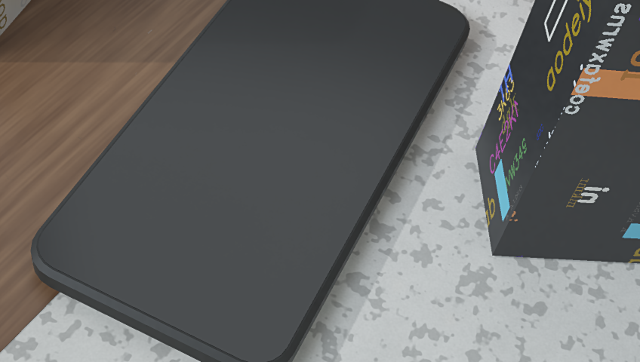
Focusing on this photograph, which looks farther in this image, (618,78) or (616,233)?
(616,233)

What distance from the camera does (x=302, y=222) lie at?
26.8 centimetres

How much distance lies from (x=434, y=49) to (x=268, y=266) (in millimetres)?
99

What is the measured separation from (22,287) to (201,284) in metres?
0.046

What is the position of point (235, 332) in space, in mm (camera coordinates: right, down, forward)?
(-21, 37, 245)

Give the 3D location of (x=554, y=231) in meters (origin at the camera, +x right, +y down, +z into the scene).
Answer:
(0.063, 0.014, 0.270)

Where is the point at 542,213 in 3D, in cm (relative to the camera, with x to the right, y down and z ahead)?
(5.8, 0.9, 26.4)

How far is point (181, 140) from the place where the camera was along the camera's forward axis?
0.279 metres

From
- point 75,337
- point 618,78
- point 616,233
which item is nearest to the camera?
point 618,78

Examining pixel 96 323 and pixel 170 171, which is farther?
pixel 170 171

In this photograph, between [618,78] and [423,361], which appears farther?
[423,361]

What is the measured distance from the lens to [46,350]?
24.5 cm

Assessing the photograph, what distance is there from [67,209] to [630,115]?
142mm

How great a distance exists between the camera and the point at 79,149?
11.15 inches

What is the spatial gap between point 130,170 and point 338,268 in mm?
62

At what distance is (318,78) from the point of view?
0.301 metres

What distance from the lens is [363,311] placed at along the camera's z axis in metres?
0.264

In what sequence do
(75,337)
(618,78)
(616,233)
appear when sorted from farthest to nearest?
(616,233) > (75,337) > (618,78)

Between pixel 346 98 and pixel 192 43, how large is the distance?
0.051 metres

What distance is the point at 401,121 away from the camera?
0.295m

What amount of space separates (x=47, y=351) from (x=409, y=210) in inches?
4.19

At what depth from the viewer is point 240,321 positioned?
0.811ft

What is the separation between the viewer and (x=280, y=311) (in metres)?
0.250
